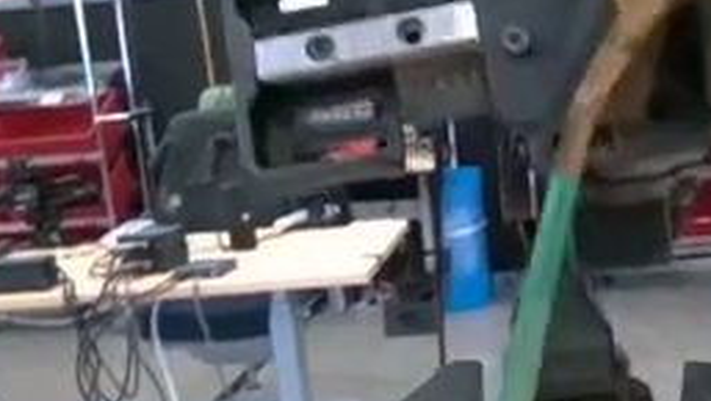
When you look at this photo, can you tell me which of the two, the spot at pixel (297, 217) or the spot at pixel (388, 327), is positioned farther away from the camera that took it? The spot at pixel (297, 217) is farther.
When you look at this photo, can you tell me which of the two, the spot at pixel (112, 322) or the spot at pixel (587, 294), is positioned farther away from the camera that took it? The spot at pixel (112, 322) is farther.
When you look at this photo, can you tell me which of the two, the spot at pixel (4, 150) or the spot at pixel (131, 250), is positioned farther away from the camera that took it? The spot at pixel (4, 150) is farther.
